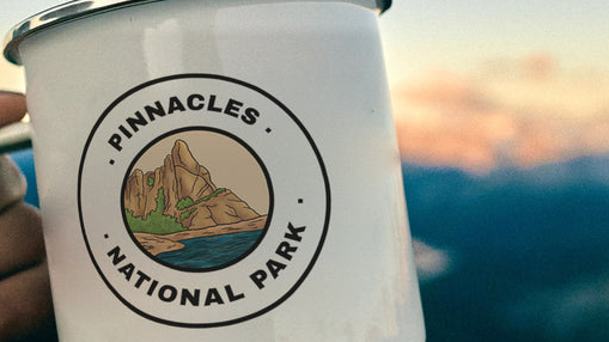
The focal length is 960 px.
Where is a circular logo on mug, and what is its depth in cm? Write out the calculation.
Pixel: (202, 201)
Edge pixels: (122, 95), (278, 304)
Span in the image = √((278 − 122)² + (304 − 95)²) = 261 px
Actual span ≈ 5.3 cm
Depth = focal length × actual span / span in the image = 960 × 5.3 / 261 = 19.5 cm
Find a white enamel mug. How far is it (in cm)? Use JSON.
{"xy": [218, 188], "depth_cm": 19.2}
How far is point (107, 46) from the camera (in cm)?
20.1
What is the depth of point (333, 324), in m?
0.199
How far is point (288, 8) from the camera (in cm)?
19.8
